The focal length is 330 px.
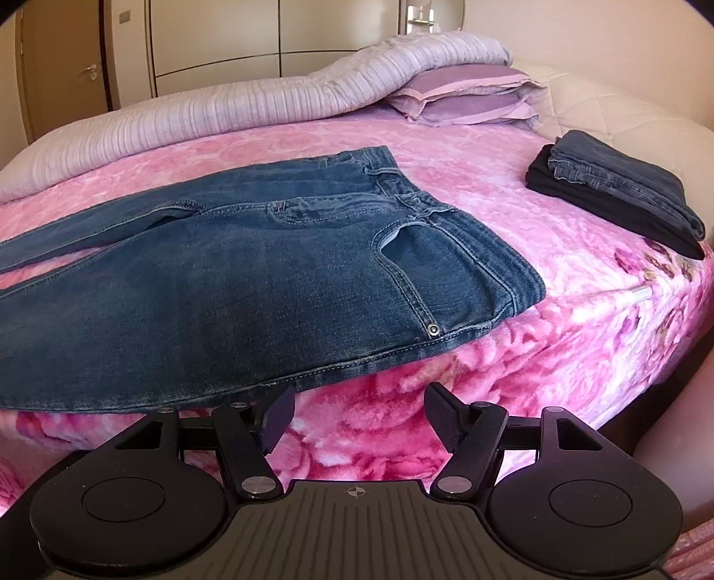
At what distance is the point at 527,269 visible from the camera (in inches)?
10.28

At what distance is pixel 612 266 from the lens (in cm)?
31.8

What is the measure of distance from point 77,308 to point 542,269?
1.468 feet

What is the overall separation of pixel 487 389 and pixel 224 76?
239.7cm

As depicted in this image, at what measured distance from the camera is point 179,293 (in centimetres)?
23.3

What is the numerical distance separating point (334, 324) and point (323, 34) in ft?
7.691

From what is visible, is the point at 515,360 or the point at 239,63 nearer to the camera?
the point at 515,360

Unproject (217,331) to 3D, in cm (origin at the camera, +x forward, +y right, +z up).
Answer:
(20.8, -9.7, -1.5)

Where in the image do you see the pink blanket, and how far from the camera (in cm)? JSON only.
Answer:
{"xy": [513, 223], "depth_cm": 37.3}

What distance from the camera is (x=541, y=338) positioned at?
0.804ft

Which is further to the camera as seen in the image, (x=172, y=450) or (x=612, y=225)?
(x=612, y=225)

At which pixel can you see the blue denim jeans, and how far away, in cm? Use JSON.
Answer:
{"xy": [250, 276], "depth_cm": 24.9}

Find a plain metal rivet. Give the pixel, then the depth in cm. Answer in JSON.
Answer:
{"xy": [433, 329], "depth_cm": 22.1}

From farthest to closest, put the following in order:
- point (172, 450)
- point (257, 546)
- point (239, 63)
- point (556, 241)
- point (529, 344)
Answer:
point (239, 63)
point (556, 241)
point (529, 344)
point (172, 450)
point (257, 546)

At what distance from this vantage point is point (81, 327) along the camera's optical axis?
203mm

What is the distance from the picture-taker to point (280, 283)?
0.800 feet

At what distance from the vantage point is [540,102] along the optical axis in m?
0.832

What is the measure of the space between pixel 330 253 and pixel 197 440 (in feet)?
0.693

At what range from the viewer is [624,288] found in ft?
0.969

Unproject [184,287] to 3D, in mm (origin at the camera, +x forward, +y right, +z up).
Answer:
(238, -141, 17)
